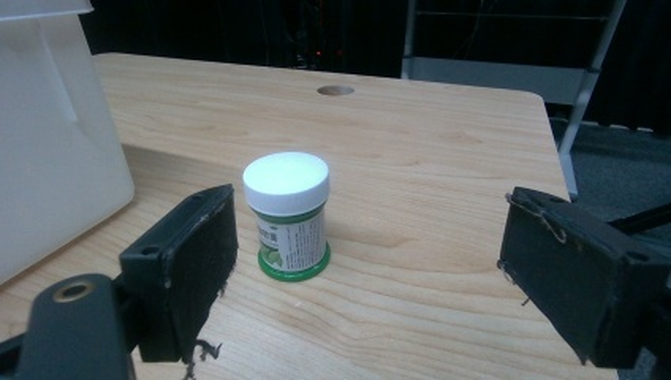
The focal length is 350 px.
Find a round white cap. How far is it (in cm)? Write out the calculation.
Position in the image: (285, 178)
Opposite edges: (244, 184), (328, 184)
Span in the image = 328 − 244 = 84 px
True span ≈ 3.8 cm
Depth = focal length × true span ÷ span in the image = 350 × 3.8 ÷ 84 = 15.8 cm
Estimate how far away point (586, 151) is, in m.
1.525
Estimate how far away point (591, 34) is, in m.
1.516
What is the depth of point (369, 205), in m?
0.233
